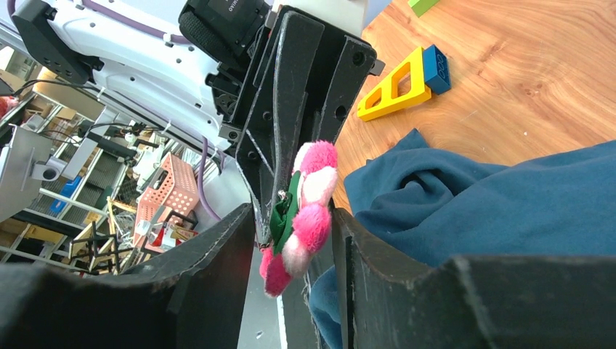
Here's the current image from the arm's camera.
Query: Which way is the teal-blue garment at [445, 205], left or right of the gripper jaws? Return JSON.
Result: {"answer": "right"}
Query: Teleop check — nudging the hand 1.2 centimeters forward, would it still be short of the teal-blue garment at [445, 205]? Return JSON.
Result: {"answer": true}
